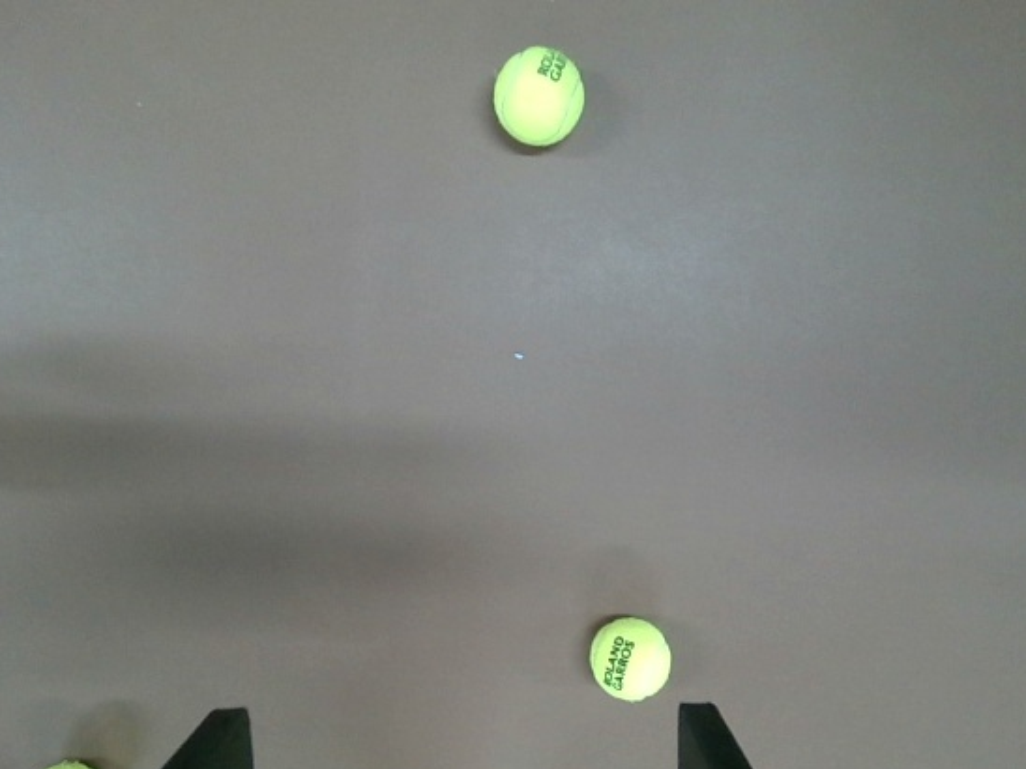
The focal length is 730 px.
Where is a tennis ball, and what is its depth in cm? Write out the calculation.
Pixel: (630, 659)
Edge pixels: (612, 621), (649, 697)
Size in pixels = √((649 - 612)² + (697 - 621)²) = 85 px
True size ≈ 6.9 cm
Depth = focal length × true size / size in pixels = 730 × 6.9 / 85 = 59.3 cm
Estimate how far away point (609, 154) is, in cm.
58.7
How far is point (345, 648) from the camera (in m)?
0.654
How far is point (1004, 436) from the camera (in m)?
0.628
